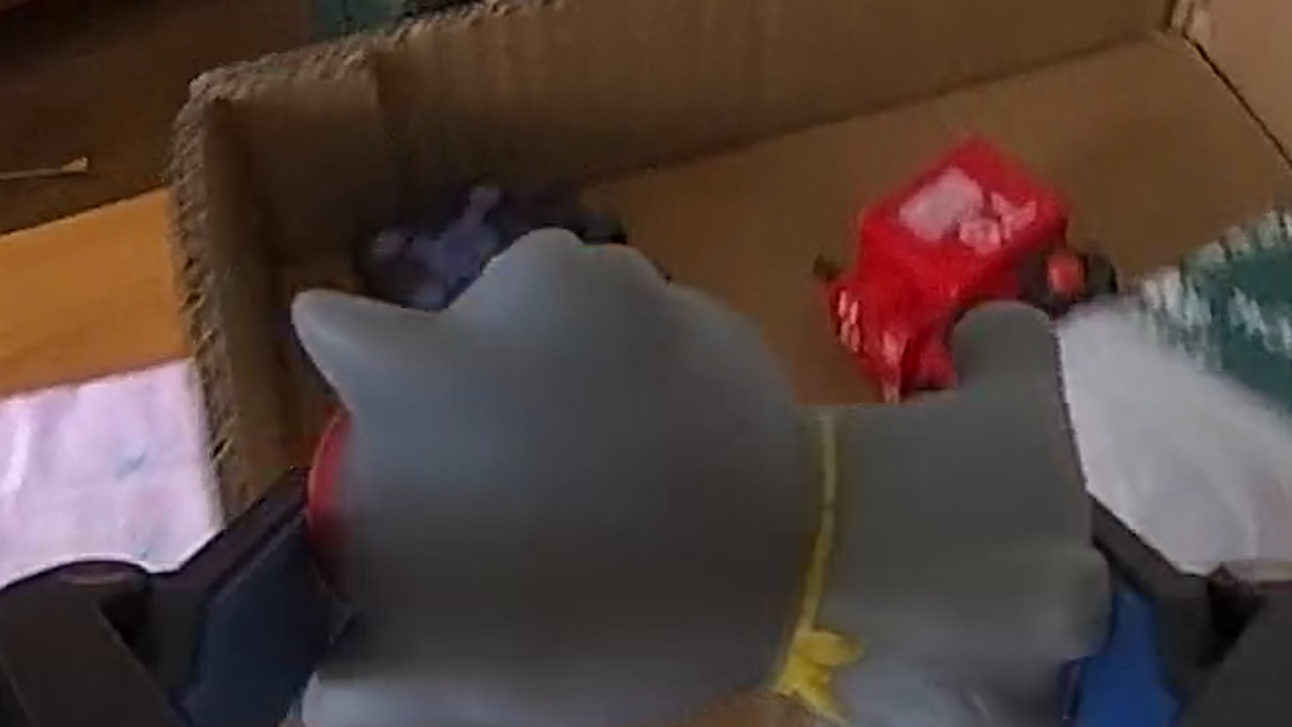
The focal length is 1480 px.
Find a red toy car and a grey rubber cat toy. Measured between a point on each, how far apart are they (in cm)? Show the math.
Red toy car: pixel (970, 236), depth ~ 29.0 cm
Grey rubber cat toy: pixel (585, 520), depth ~ 11.7 cm
Offset across the image ~ 6.6 cm
Depth offset = 29.0 - 11.7 = 17.3 cm
Total distance = sqrt(offset across the image**2 + depth offset**2) = sqrt(6.6**2 + 17.3**2) = 18.5 cm
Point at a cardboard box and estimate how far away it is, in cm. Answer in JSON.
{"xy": [1156, 30], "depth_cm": 36.8}
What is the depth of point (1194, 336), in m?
0.248
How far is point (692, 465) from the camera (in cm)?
11.9
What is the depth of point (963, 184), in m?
0.300
